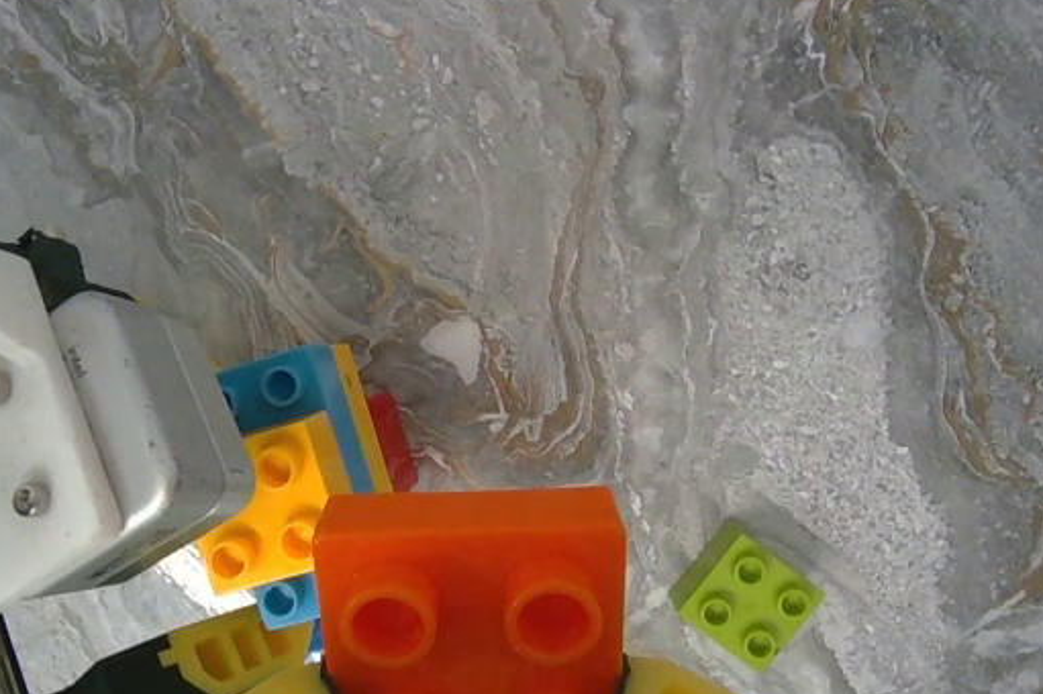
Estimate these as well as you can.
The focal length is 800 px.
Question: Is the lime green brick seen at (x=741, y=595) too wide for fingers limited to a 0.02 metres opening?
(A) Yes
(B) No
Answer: A

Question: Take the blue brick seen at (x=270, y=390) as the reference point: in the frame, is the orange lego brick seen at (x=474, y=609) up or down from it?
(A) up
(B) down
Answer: B

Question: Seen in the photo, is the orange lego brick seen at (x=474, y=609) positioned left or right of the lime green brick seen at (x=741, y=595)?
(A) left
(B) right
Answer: A

